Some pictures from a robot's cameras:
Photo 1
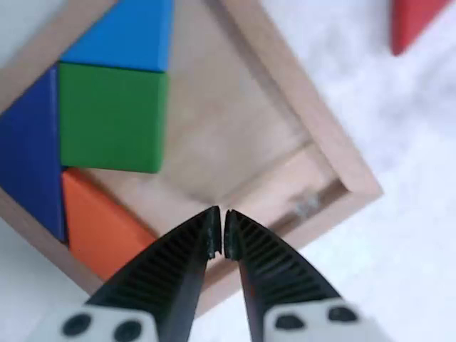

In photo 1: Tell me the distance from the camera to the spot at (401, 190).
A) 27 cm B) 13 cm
B
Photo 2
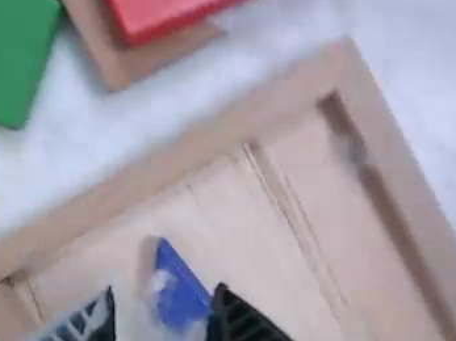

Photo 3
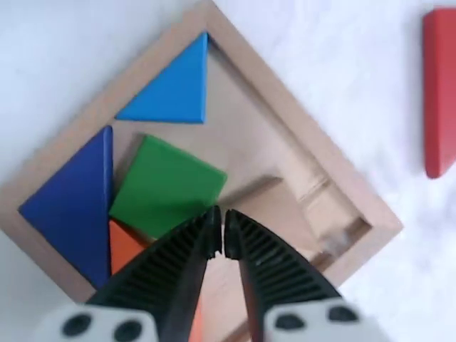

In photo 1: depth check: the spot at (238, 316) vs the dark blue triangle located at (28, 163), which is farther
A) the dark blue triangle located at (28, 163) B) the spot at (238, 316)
B
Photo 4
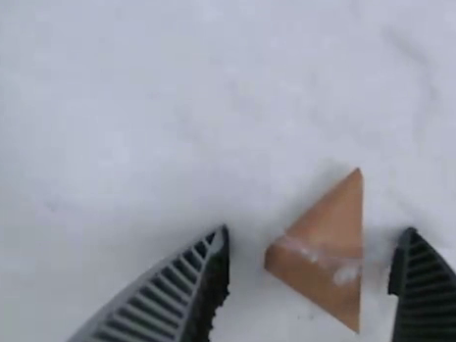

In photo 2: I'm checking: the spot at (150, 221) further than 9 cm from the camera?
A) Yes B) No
A
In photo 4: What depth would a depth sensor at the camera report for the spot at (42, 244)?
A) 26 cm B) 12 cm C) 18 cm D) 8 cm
B
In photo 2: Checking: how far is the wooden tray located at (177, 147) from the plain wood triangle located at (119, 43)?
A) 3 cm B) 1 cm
A
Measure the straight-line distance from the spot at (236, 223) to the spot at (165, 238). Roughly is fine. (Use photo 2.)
2 cm
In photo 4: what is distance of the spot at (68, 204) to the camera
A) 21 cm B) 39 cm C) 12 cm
C
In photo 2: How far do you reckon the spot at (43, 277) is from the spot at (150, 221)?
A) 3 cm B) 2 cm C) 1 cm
A
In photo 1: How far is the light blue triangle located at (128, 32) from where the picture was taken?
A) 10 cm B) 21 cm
A
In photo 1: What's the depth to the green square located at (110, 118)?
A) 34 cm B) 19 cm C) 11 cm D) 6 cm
C
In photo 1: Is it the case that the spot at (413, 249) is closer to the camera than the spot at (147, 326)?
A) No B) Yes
A
